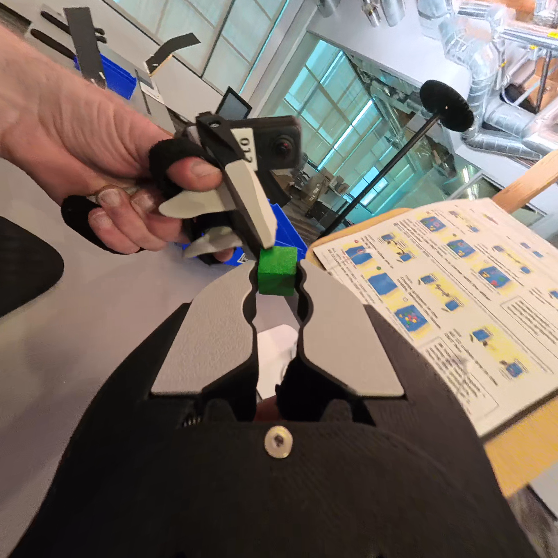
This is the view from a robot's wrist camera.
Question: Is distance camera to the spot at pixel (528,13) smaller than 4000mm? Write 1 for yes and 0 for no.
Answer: 1

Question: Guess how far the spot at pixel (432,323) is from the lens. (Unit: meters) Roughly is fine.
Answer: 0.29

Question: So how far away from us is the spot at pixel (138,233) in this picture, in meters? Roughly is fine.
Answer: 0.17

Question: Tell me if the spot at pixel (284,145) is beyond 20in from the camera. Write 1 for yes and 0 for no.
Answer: 0

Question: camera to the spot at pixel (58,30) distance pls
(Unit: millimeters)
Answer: 1513

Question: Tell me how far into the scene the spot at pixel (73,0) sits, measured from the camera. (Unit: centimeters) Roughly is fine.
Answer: 291

